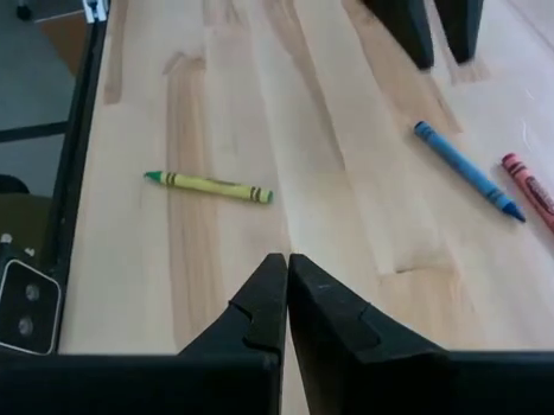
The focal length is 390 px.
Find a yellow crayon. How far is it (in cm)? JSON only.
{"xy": [209, 185], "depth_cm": 26.4}
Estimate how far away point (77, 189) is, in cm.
27.7
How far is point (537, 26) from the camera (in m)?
0.317
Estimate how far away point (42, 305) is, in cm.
20.5
